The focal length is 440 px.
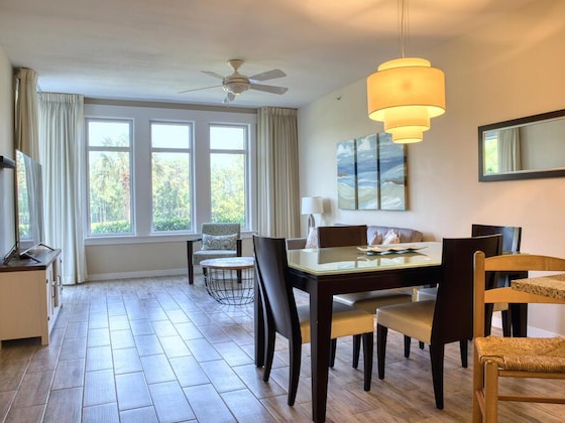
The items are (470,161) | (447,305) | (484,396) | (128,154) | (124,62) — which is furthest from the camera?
(128,154)

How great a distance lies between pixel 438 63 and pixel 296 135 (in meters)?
3.50

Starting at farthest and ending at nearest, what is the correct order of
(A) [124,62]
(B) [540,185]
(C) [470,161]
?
(A) [124,62]
(C) [470,161]
(B) [540,185]

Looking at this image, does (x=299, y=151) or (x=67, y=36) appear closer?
(x=67, y=36)

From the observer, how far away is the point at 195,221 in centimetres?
732

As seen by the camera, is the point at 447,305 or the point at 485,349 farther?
the point at 447,305

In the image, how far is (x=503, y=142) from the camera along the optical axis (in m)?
3.79

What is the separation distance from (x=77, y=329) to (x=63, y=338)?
0.27 m

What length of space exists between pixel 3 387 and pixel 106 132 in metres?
4.81

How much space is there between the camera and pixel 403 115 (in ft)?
8.99

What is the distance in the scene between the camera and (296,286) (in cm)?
250

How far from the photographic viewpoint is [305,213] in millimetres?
6743

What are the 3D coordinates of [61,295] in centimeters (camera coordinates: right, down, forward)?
(-241, 92, 490)

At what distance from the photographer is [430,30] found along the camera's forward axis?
408 cm

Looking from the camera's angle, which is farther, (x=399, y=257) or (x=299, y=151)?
(x=299, y=151)

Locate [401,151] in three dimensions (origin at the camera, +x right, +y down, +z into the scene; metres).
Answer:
(1.37, -0.69, 5.09)

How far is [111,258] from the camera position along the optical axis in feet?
22.5

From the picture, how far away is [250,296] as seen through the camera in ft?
17.8

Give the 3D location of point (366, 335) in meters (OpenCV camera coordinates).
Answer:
(0.50, 0.73, 2.59)

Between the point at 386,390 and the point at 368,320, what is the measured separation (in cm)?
47

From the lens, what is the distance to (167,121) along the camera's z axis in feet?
23.5

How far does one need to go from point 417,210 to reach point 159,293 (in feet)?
10.9

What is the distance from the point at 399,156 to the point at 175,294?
3216mm
